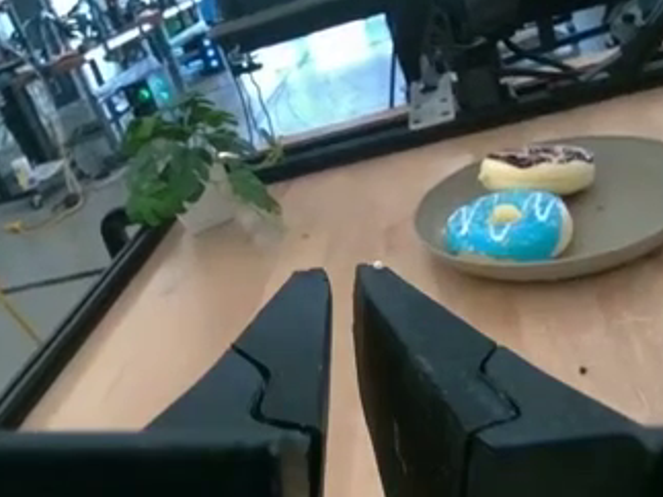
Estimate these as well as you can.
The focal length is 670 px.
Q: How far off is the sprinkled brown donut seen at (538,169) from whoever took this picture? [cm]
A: Somewhere near 48.8 cm.
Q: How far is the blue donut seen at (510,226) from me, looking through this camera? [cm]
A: Estimated at 44.0 cm.
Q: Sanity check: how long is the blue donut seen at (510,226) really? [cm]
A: I'd guess 8.7 cm.
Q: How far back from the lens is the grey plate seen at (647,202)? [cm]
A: About 44.7 cm from the camera.
